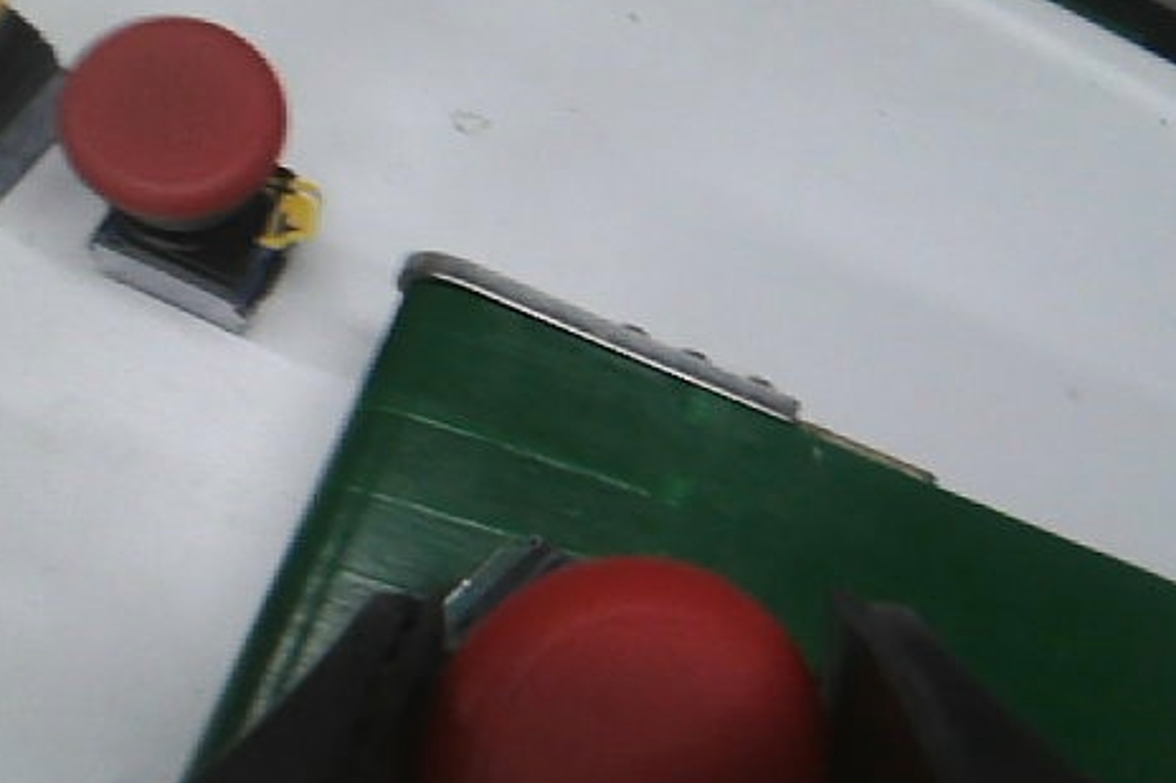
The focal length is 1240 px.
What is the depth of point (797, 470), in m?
0.240
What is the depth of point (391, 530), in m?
0.216
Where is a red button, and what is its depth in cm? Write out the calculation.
Pixel: (171, 117)
Opposite edges: (172, 19), (172, 221)
Size in pixels = 221 - 19 = 202 px
Actual size ≈ 3.7 cm
Depth = focal length × actual size / size in pixels = 1240 × 3.7 / 202 = 22.7 cm
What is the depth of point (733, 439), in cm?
23.7
